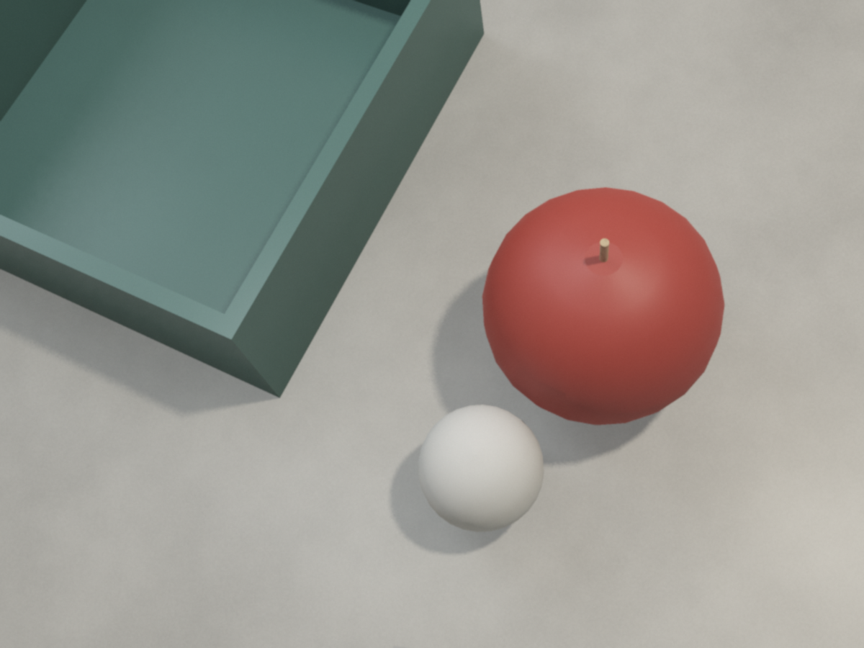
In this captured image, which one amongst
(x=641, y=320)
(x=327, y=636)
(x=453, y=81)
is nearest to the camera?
(x=641, y=320)

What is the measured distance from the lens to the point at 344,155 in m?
0.341

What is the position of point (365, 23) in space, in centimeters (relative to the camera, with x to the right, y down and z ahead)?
(-2.7, -12.2, 42.4)

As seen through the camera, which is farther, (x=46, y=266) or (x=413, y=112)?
(x=413, y=112)

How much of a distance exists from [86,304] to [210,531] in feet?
0.321

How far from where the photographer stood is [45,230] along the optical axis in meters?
0.405

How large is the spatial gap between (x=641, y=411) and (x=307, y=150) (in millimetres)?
171

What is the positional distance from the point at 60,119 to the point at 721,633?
31.7cm

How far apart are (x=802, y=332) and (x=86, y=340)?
0.257 m

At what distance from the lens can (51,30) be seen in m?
0.435

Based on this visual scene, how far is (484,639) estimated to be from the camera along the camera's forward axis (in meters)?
0.330

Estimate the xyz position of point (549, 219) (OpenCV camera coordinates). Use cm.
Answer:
(3.5, -3.1, 31.2)

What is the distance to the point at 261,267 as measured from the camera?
326mm

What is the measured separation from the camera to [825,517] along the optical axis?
1.085 ft

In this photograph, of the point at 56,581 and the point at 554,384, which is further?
the point at 56,581

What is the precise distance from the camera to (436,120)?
15.97 inches

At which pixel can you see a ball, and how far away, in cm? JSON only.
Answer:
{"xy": [481, 468], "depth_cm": 31.1}

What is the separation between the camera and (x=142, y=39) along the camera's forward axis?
0.436m
